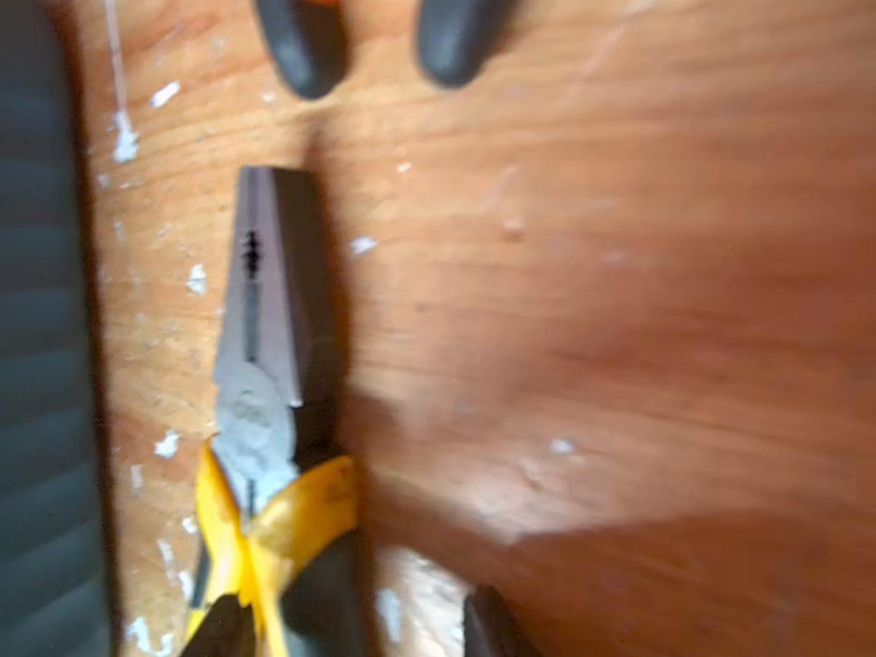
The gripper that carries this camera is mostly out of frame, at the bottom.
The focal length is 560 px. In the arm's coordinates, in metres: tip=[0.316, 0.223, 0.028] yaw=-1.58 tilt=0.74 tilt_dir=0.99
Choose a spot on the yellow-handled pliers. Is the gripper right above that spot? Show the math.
Yellow-handled pliers: at (280, 555)
Going straight down, the gripper lands at: (405, 586)
Offset right in the picture: about -0.016 m
Offset up in the picture: about 0.008 m
Picture right, in the arm's axes = (cos(yaw), sin(yaw)) = (cos(-1.58), sin(-1.58)) = (-0.009, -1.000)
Picture up, in the arm's axes = (-sin(yaw), cos(yaw)) = (1.000, -0.009)
Move = offset right * picture right + offset up * picture up = -0.016 * (-0.009, -1.000) + 0.008 * (1.000, -0.009) = (0.008, 0.016) m
Target = tip + move = (0.316, 0.223) + (0.008, 0.016) = (0.324, 0.239) m
Distance to move = sqrt(0.008^2 + 0.016^2) = 0.018 m
Lined up (within 0.02 m)? 0.018 < 0.02, so yes
